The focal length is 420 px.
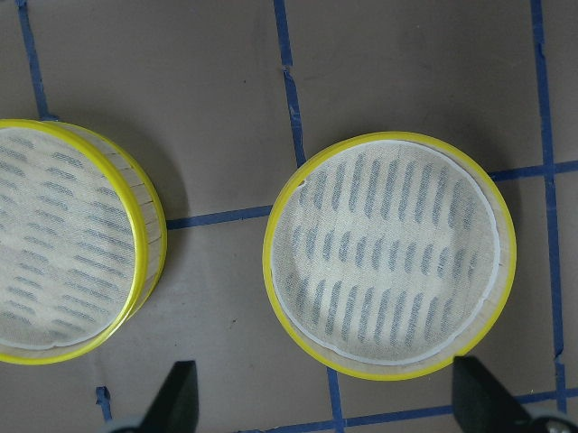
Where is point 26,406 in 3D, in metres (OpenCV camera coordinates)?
(-0.288, 0.207, 0.454)

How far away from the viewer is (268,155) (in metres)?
0.412

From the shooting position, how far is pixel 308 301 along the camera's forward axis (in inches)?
15.97

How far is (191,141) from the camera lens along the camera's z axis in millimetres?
411

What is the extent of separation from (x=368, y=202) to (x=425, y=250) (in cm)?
7.2

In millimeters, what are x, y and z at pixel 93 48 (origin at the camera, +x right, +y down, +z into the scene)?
(-189, -161, 401)

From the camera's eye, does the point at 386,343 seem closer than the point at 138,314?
Yes

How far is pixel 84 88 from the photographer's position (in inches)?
16.00

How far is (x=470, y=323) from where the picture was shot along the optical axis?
0.394 metres

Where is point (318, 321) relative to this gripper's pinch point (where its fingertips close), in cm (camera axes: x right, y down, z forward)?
(1.5, 4.5, 24.8)

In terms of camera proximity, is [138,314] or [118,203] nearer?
[118,203]

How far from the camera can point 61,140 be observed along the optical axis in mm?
385

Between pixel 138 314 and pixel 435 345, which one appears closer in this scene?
pixel 435 345

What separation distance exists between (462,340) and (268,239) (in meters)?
0.203

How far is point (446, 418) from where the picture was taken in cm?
44.7

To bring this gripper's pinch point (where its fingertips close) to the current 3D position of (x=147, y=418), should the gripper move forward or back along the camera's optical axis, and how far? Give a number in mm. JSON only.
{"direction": "back", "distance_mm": 48}

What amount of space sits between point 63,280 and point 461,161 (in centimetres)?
38.4

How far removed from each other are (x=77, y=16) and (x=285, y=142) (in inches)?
9.08

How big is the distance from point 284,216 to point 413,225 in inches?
4.76

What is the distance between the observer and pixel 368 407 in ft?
1.467

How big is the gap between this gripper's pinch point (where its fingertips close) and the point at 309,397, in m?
0.317

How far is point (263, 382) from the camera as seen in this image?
1.461ft

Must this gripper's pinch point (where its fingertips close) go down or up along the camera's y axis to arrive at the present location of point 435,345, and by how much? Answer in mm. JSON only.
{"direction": "down", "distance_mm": 67}

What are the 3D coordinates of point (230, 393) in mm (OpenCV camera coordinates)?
(-64, 189, 448)

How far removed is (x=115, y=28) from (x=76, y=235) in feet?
0.660
